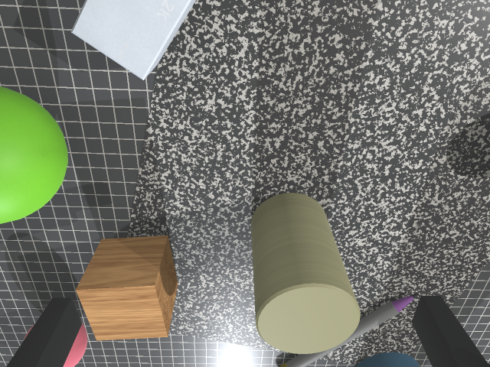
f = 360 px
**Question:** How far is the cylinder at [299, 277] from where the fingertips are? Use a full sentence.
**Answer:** The distance separating the cylinder at [299, 277] from the fingertips is 5.6 cm.

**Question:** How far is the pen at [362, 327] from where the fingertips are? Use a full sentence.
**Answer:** The distance separating the pen at [362, 327] from the fingertips is 20.3 cm.

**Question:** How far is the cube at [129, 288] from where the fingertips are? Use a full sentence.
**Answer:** The distance separating the cube at [129, 288] from the fingertips is 11.4 cm.

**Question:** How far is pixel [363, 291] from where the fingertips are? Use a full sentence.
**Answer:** The distance separating pixel [363, 291] from the fingertips is 18.7 cm.

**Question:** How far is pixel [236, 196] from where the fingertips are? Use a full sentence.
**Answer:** The distance separating pixel [236, 196] from the fingertips is 11.9 cm.

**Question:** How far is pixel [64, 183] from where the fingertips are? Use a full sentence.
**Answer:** The distance separating pixel [64, 183] from the fingertips is 16.0 cm.

